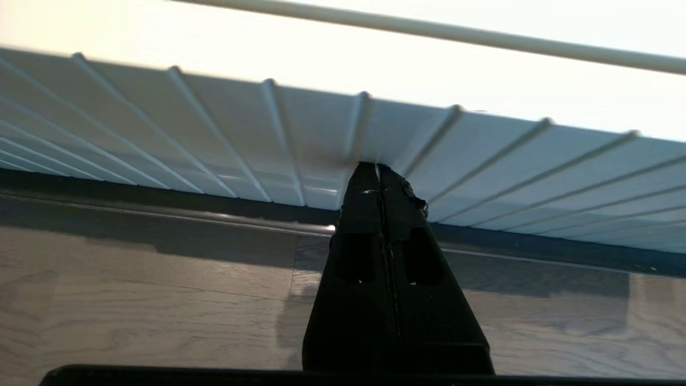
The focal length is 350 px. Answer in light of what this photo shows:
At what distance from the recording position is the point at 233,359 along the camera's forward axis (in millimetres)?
455

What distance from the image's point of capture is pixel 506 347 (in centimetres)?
47.5

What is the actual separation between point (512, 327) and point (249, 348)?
1.190 ft

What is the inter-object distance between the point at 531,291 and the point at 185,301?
0.48 metres

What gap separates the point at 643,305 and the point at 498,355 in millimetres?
237

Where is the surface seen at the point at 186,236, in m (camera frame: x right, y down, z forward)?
(-0.221, 0.060, 0.486)

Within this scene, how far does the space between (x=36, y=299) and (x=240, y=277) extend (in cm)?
26.8

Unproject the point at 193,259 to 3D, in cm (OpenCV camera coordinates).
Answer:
(-20.9, 9.1, 48.0)

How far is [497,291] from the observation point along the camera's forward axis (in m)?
0.49

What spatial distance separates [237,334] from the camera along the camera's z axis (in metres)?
0.46

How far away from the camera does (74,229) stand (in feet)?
1.57

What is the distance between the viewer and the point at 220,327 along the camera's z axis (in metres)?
0.46

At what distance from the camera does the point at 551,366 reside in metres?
0.47

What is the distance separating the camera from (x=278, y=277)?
481 mm

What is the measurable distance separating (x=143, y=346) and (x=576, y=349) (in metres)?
0.59

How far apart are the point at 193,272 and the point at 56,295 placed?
0.595 feet

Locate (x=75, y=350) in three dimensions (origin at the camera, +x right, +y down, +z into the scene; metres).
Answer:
(-0.349, 0.204, 0.448)

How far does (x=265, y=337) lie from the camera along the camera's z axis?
46.3 centimetres
